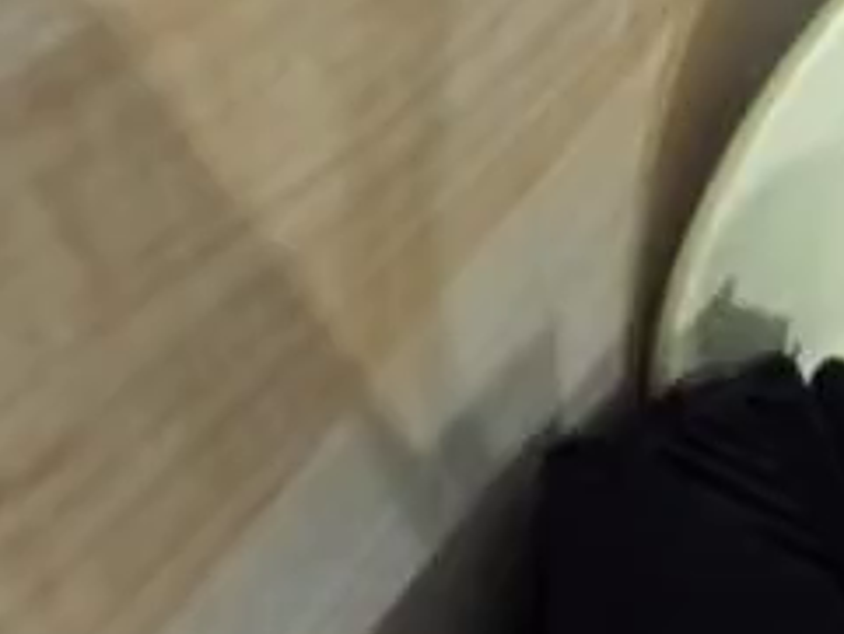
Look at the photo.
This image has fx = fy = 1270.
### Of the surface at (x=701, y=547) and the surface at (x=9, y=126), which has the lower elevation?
The surface at (x=9, y=126)

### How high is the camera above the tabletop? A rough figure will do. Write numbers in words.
Six centimetres

